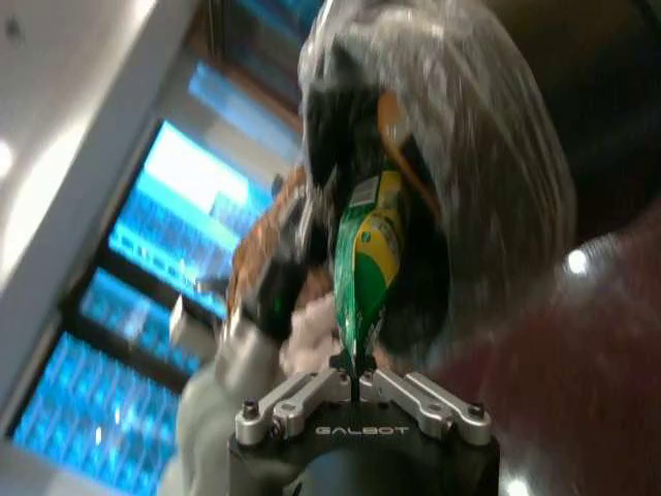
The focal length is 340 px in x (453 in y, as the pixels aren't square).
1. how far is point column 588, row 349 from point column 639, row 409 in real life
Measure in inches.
About 3.5 inches
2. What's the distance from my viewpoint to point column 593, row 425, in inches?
About 16.9 inches
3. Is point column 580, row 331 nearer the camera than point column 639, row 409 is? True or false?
False
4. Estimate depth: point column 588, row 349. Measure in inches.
About 18.8 inches
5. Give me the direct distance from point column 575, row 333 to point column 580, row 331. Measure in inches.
About 0.3 inches
